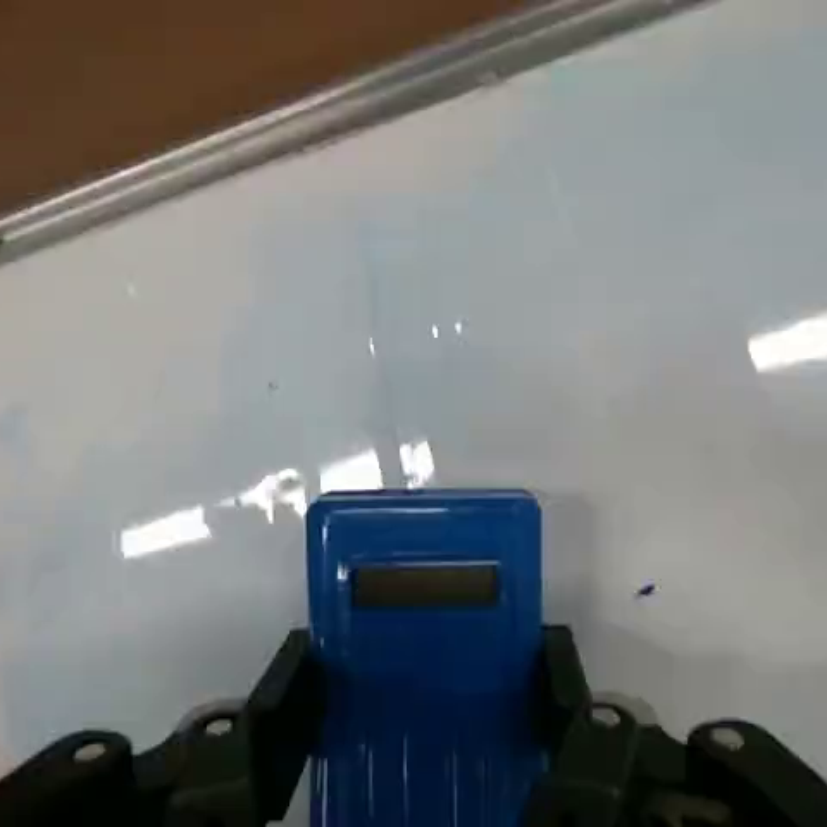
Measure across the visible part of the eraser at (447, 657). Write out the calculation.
Physical span ≈ 4.3 cm
Edges: (318, 659), (535, 657)
Span in pixels = √((535 − 318)² + (659 − 657)²) = 217 px
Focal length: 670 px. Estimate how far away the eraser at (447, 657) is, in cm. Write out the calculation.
Depth = focal length × physical span ÷ span in pixels = 670 × 4.3 ÷ 217 = 13.3 cm
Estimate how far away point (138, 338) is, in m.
0.21
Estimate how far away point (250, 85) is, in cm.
21.9
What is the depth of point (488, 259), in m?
0.18
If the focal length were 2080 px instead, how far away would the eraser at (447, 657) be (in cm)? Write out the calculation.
Depth = focal length × physical span ÷ span in pixels = 2080 × 4.3 ÷ 217 = 41.2 cm
